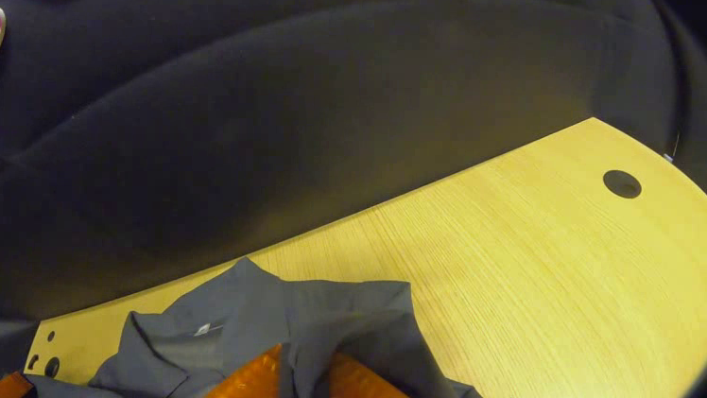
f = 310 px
1. Say which is nearer to the lens: the garment @ (223, 322) or point (508, 316).
Point (508, 316) is nearer.
2. Say which is nearer to the lens: point (154, 331) or point (174, 263).
Point (154, 331) is nearer.
3. Say which is nearer to the lens: point (484, 215) or point (303, 302).
Point (303, 302) is nearer.
4. Give the depth of the wooden table @ (544, 247) relative to the camera. Roughly is fine.
It's roughly 24 cm from the lens.
